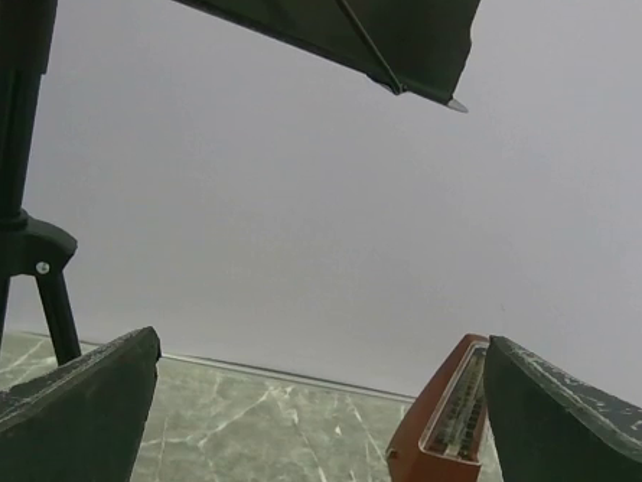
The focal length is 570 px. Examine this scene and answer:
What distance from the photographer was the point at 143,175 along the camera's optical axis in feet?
2.389

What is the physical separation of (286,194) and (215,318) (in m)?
0.206

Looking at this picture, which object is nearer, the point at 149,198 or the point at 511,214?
the point at 149,198

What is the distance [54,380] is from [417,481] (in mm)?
602

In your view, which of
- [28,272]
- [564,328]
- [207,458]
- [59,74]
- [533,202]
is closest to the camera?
[28,272]

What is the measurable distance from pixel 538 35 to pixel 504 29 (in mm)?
48

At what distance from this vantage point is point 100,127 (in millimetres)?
704

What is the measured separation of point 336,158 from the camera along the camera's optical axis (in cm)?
74.9

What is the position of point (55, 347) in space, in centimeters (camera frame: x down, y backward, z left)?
(5.7, -30.6, 14.3)

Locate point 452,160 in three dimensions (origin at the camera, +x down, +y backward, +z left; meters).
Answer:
(-0.108, -0.770, -0.179)

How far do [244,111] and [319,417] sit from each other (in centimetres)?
40.9

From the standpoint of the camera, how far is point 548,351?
0.871 meters

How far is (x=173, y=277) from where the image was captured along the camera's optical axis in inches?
30.56

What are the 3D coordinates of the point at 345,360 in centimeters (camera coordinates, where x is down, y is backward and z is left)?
(18.3, -85.7, -3.8)

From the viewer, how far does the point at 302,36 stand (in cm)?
24.0

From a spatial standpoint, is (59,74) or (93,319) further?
(93,319)

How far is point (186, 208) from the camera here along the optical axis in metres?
0.748

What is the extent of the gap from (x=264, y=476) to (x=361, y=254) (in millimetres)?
330

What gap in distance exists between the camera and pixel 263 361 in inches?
32.99

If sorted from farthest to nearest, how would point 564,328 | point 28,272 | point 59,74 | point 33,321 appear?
point 564,328, point 33,321, point 59,74, point 28,272

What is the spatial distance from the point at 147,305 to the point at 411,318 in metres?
0.383

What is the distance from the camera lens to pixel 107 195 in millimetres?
731

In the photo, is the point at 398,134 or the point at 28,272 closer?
the point at 28,272
